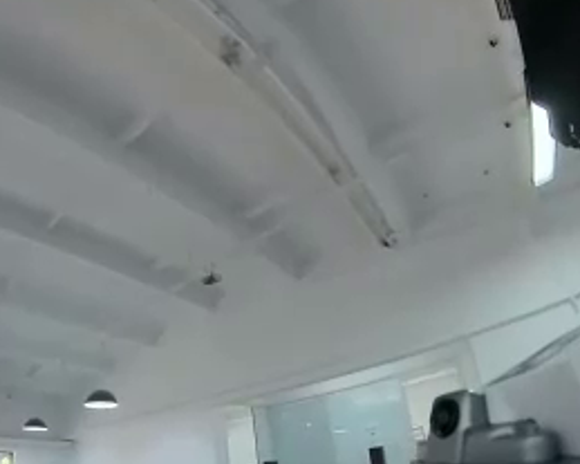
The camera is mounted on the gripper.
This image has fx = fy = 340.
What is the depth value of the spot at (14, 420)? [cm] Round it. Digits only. 399
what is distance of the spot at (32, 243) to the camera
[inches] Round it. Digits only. 109
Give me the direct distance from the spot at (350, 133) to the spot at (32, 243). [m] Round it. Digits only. 3.06
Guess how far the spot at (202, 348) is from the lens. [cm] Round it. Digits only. 455
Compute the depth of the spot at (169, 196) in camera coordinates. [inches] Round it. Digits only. 109
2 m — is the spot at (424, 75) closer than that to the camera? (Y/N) N
